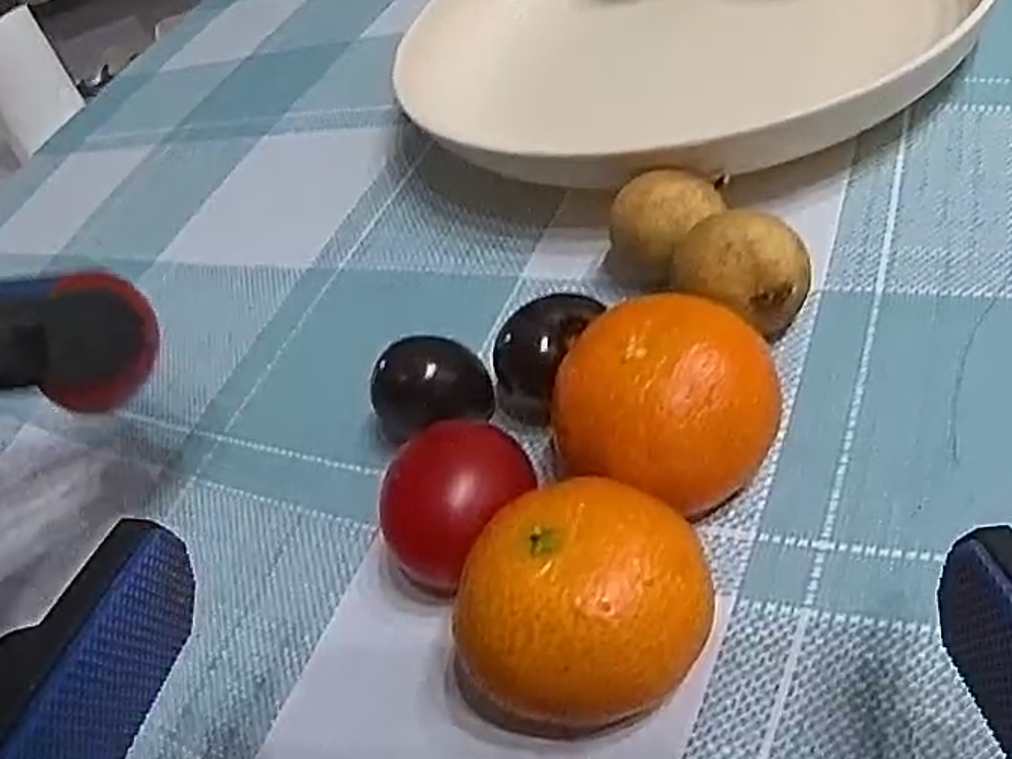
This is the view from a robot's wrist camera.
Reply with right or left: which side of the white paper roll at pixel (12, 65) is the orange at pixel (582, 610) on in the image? Right.
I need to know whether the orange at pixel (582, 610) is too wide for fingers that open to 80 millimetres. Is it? No.
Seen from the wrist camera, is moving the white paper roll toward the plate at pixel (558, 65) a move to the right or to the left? Right.
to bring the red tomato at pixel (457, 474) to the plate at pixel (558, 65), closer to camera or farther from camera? Farther.
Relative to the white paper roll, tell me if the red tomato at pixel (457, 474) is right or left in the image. Right.
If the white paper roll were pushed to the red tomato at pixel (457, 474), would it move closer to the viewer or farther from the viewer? Closer.
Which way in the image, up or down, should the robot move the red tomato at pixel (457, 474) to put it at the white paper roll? Up.
